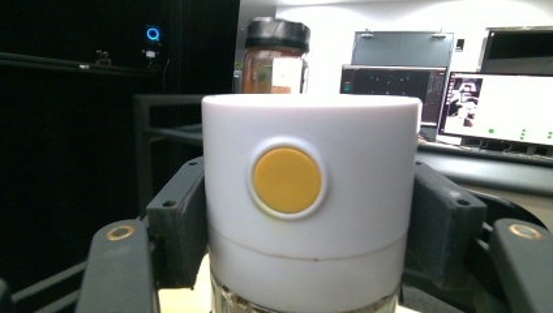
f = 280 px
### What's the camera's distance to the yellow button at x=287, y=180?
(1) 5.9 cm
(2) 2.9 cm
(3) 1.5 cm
(1) 5.9 cm

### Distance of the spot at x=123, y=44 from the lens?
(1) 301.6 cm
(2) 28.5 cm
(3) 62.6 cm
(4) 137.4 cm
(4) 137.4 cm

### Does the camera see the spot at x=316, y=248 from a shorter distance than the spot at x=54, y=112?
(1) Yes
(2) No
(1) Yes

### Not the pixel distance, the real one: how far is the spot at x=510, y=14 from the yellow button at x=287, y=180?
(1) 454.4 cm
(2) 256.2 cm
(1) 454.4 cm

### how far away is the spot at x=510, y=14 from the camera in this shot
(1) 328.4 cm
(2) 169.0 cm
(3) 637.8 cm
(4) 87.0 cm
(1) 328.4 cm

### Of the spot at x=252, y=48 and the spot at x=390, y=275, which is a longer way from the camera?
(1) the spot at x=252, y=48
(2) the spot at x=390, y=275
(1) the spot at x=252, y=48

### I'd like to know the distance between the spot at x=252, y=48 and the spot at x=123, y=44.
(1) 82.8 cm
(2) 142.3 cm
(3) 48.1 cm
(2) 142.3 cm

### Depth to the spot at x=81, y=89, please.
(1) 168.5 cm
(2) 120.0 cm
(2) 120.0 cm

